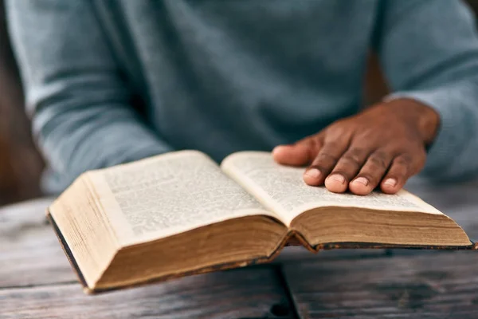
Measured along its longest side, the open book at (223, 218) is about 29.0 cm.
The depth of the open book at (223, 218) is 49.0 cm.
